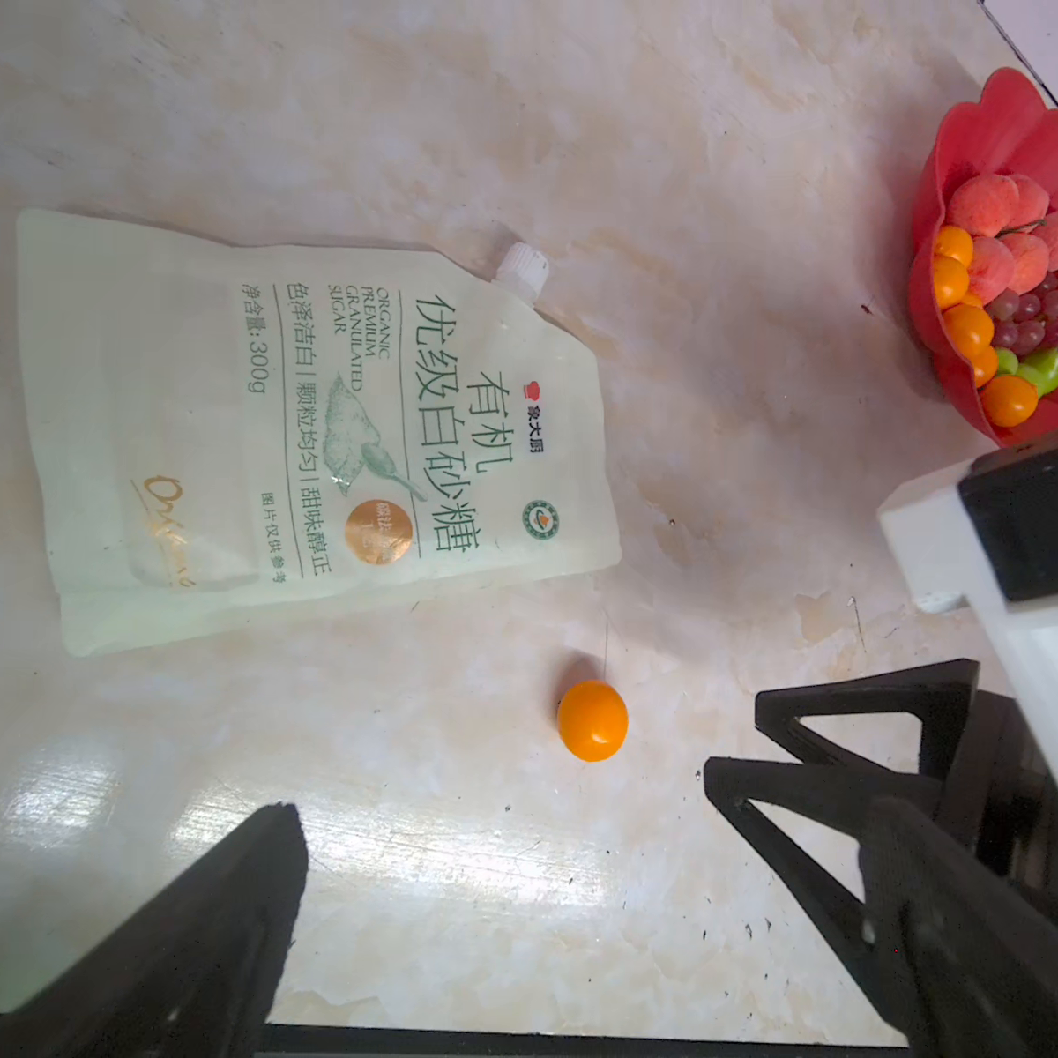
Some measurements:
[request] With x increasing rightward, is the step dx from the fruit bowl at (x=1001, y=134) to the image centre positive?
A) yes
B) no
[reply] B
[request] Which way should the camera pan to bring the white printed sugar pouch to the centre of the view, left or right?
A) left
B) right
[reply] A
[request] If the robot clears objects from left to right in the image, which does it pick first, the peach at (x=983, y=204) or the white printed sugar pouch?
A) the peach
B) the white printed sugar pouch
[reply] B
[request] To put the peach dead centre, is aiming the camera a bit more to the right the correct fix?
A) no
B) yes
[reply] B
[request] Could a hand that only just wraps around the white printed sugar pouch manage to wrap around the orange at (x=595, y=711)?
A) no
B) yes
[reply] B
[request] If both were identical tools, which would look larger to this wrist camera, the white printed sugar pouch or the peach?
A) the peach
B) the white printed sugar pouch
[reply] B
